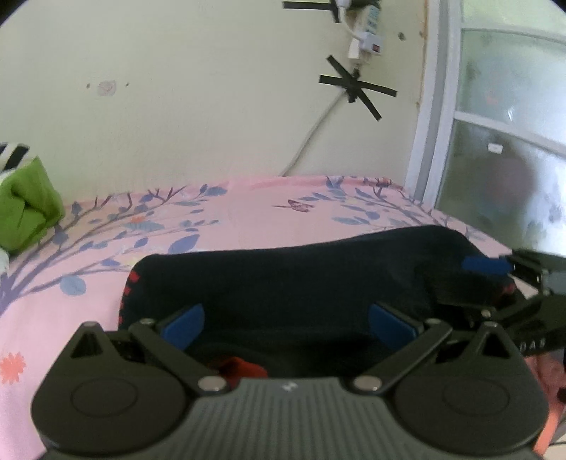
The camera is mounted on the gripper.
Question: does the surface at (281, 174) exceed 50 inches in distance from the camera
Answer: No.

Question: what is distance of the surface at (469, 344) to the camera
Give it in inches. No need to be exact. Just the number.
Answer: 3

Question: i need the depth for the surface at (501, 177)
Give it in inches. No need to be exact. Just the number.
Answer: 18

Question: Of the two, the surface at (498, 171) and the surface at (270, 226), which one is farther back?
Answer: surface at (498, 171)

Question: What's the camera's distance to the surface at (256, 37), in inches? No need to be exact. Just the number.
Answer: 15

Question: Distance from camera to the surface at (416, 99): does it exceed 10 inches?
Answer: Yes.

